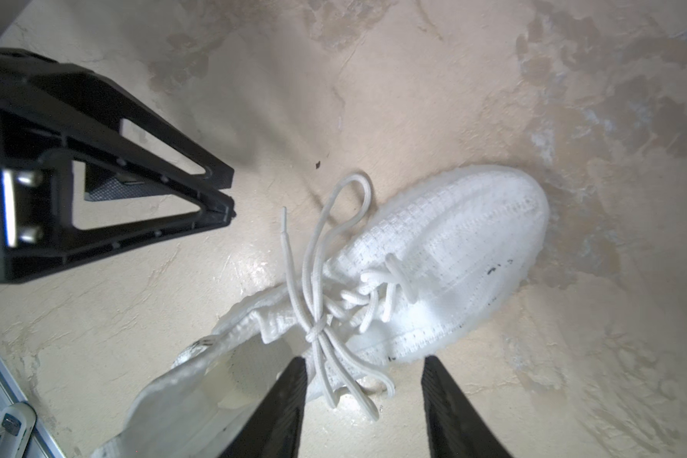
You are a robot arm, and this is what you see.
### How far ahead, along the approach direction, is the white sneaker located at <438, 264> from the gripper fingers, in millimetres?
66

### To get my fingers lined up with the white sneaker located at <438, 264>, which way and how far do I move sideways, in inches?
right by 1.8

